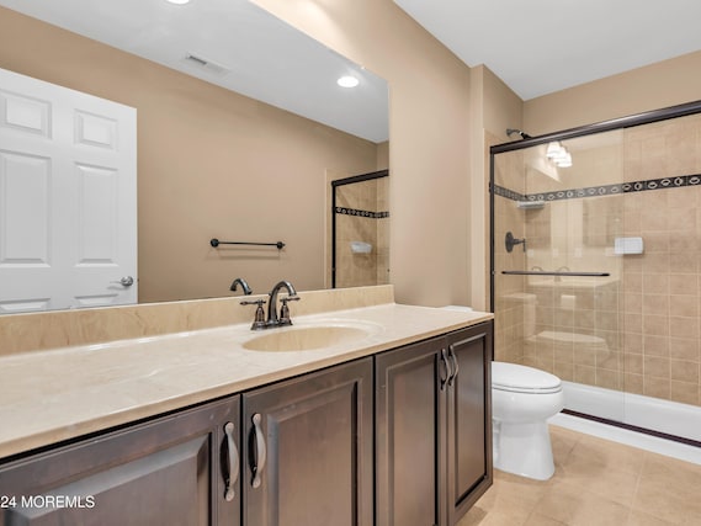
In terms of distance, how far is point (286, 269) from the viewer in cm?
154

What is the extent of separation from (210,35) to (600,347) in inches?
110

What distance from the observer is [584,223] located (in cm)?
246

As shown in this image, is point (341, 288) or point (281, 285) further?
point (341, 288)

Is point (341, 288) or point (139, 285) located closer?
point (139, 285)

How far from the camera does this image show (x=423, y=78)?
89.4 inches

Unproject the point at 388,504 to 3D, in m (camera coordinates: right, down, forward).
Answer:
(0.11, 0.70, 1.09)

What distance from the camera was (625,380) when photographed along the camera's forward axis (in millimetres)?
2682

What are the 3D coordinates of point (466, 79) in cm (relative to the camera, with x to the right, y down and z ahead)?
(85, -134, 270)

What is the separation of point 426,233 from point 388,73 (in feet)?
3.05

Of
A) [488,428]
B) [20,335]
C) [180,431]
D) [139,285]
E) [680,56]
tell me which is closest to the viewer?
[180,431]

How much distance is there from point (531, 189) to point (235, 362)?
252cm

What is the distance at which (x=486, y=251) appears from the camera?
2.75 metres

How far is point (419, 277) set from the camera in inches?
88.0

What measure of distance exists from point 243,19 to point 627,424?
118 inches

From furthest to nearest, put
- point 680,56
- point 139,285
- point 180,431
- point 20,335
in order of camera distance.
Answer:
1. point 680,56
2. point 139,285
3. point 20,335
4. point 180,431

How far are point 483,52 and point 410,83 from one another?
30.9 inches

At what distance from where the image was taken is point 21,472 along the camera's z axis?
0.54 metres

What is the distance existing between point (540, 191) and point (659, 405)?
170 centimetres

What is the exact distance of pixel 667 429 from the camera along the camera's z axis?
2.39 m

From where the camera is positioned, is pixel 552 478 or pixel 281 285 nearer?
pixel 281 285

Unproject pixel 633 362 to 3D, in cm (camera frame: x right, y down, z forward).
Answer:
(211, 74, 270)

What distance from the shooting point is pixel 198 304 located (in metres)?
1.27
